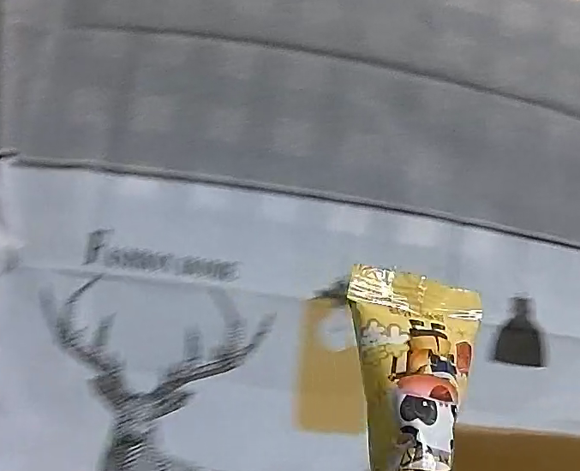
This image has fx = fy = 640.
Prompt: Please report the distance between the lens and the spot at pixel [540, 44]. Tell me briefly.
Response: Approximately 23.1 inches.

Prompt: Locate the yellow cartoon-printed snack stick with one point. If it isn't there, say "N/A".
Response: [416, 402]

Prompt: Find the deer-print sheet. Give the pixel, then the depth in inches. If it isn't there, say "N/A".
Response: [152, 332], 20.6 inches

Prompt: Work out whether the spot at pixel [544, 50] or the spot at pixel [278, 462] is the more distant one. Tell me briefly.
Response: It would be the spot at pixel [544, 50].

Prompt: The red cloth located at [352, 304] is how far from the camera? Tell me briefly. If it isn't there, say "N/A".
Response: N/A

